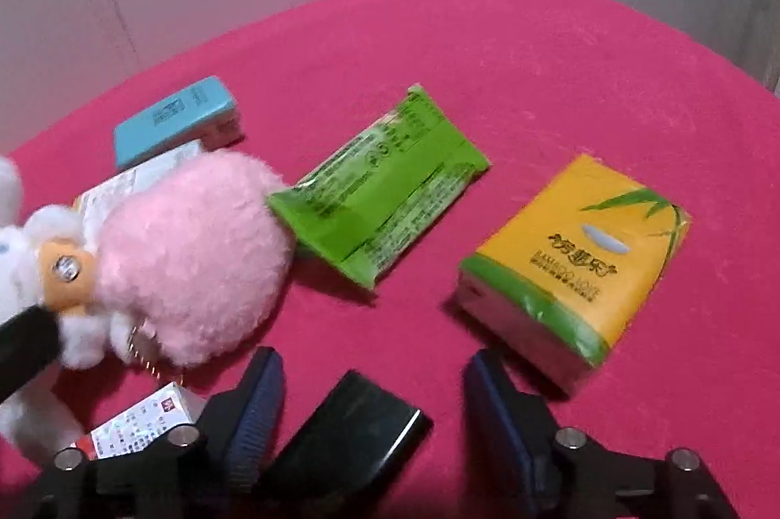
**in the image, relative to the green packet, is the blue box at (203, 112) left or right?**
left

**Direction check: does moving the pink fluffy ball to the green packet mean going left or right in the image?**
right

**In the frame, which way do you look from the blue box at (203, 112) to find the green packet: down or up?**
down

**Camera-relative depth: does the pink fluffy ball move closer or farther to get to the blue box at (203, 112)?**
farther

